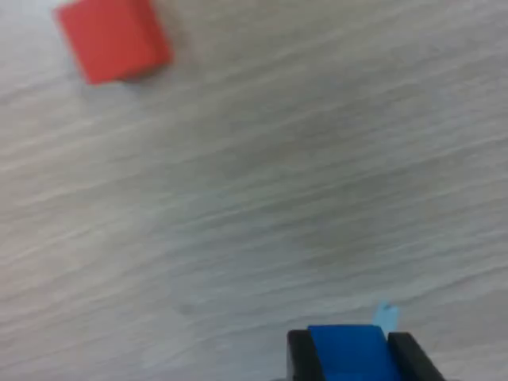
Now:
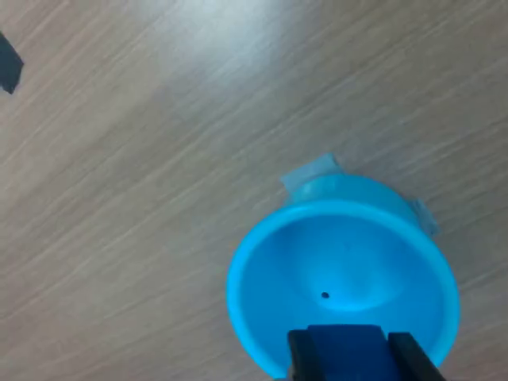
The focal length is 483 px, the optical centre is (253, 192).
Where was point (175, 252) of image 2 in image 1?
out of view
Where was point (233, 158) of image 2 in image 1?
out of view
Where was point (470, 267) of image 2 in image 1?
out of view
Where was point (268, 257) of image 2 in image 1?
out of view
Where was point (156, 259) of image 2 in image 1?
out of view
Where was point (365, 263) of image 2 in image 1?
out of view
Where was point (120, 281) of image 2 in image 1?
out of view
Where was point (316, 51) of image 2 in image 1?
out of view
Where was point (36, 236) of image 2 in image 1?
out of view
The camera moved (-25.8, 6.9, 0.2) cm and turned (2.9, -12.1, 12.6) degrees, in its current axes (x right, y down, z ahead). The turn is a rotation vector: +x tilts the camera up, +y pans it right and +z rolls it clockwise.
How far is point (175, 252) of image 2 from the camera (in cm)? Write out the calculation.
Same point in image 1: out of view, so can't triangulate
Depth ~ 31.1 cm
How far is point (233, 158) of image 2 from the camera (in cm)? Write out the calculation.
Same point in image 1: out of view, so can't triangulate
Depth ~ 28.2 cm
